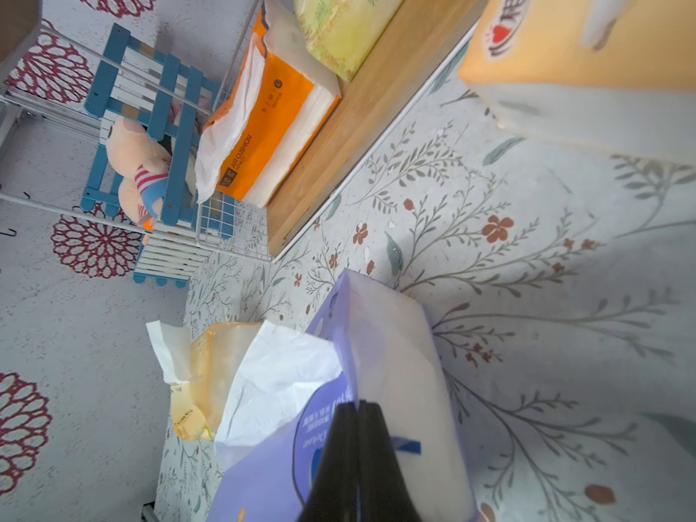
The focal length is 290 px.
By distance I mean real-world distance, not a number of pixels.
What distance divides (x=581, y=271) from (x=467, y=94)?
0.384ft

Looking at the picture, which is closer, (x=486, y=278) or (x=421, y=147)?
(x=486, y=278)

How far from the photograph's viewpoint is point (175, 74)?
51.0 cm

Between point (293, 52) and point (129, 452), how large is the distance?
2.446 feet

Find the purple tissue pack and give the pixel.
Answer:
[395, 361]

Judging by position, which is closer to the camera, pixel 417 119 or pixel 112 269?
pixel 417 119

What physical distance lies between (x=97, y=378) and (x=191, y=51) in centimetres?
62.4

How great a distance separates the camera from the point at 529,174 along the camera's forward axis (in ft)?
0.451

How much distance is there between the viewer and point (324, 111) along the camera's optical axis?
0.262m

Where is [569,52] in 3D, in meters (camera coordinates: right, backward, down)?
(0.067, -0.085, -0.059)

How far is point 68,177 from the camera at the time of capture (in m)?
0.670

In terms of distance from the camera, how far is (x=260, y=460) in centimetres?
16.0

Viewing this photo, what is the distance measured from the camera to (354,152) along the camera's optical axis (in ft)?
0.768

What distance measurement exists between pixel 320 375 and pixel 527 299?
0.099 m

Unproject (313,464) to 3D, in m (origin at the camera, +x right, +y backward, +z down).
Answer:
(-0.014, -0.124, 0.080)

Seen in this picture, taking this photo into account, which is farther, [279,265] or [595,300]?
[279,265]

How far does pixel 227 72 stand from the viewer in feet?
1.896

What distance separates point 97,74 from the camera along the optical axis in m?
0.427
